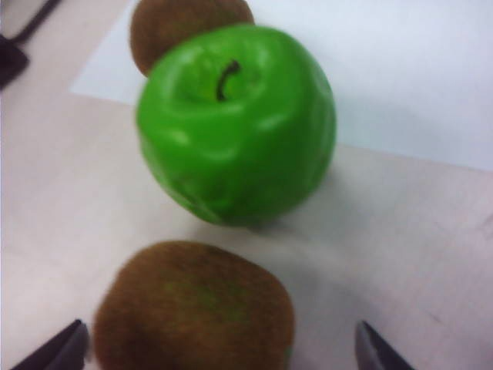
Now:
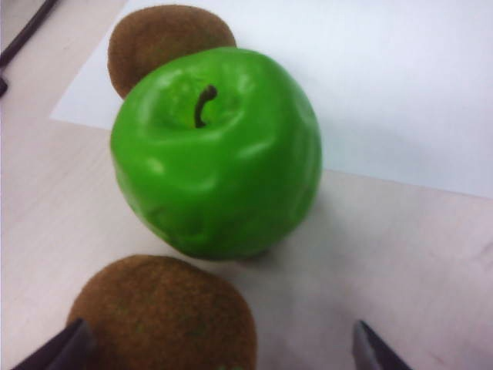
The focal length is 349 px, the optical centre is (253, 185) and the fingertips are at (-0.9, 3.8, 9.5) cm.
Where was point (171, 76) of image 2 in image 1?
[193, 53]
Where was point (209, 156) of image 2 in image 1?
[231, 126]
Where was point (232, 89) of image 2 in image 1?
[253, 64]
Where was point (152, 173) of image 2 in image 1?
[177, 144]
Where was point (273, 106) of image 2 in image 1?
[291, 80]
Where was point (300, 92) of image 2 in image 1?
[317, 67]
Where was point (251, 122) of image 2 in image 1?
[271, 95]
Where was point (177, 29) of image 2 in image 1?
[197, 6]
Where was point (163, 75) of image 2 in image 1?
[186, 52]
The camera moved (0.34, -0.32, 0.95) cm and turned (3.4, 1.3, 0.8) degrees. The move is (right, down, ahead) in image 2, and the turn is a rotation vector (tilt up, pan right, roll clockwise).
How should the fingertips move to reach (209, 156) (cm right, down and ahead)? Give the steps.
Match in image 1: (231, 126)
Lens distortion: small
Without the rotation = (231, 126) rotated by (-3.4, -1.3, -0.8) degrees = (223, 147)
Shift in x = 223 − 209 = 14 px
Pixels from centre = 223 − 253 = -30 px
Depth = (focal length × move right − pixels from centre × move ahead) / shift = (349 × 0.34 − (-30) × 0.95) / 14 = (118.66 − (-28.5)) / 14 = 147.16 / 14 = 10.5 cm
Right of the camera = (x − centre x) × depth / focal length = (209 − 253) × 10.5 / 349 = -1.3 cm
Down from the camera = (y − centre y) × depth / focal length = (156 − 185) × 10.5 / 349 = -0.9 cm
Offset = (right, down, depth) − fingertips = (-1.3, -0.9, 10.5) − (-0.9, 3.8, 9.5) = (-0.4, -4.7, 1.0) cm
If I closed now, would that point be between the fingertips? no
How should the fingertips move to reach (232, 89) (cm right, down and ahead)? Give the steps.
Match in image 1: (253, 64)
Lens distortion: small
Without the rotation = (253, 64) rotated by (-3.4, -1.3, -0.8) degrees = (244, 87)
Shift in x = 244 − 232 = 12 px
Pixels from centre = 244 − 253 = -9 px
Depth = (focal length × move right − pixels from centre × move ahead) / shift = (349 × 0.34 − (-9) × 0.95) / 12 = (118.66 − (-8.55)) / 12 = 127.21 / 12 = 10.6 cm
Right of the camera = (x − centre x) × depth / focal length = (232 − 253) × 10.6 / 349 = -0.6 cm
Down from the camera = (y − centre y) × depth / focal length = (89 − 185) × 10.6 / 349 = -2.9 cm
Offset = (right, down, depth) − fingertips = (-0.6, -2.9, 10.6) − (-0.9, 3.8, 9.5) = (0.3, -6.7, 1.1) cm
If I closed now, would that point be between the fingertips? no
